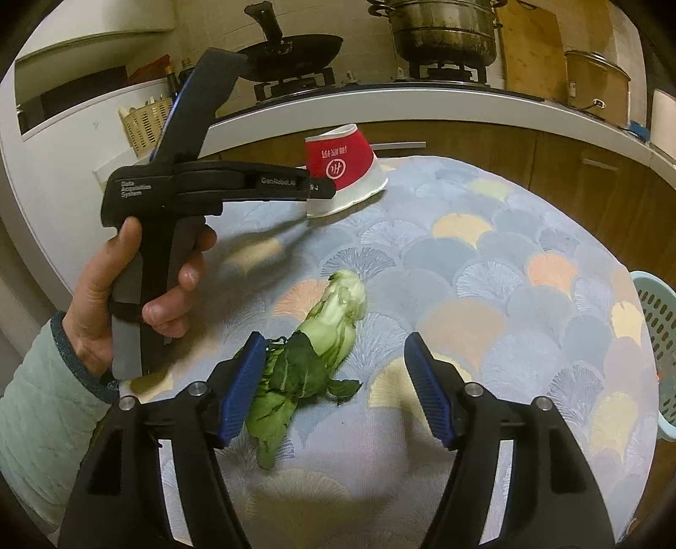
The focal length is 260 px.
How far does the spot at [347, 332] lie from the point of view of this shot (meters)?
Looks like 0.143 m.
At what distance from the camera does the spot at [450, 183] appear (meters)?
It's about 0.265 m away.
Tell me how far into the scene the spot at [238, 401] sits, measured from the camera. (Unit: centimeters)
Roughly 7.7 cm.
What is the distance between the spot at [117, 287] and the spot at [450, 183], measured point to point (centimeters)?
Around 32.1 cm, point to point.
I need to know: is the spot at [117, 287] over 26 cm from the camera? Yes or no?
No.
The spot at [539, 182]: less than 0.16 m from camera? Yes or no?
No.
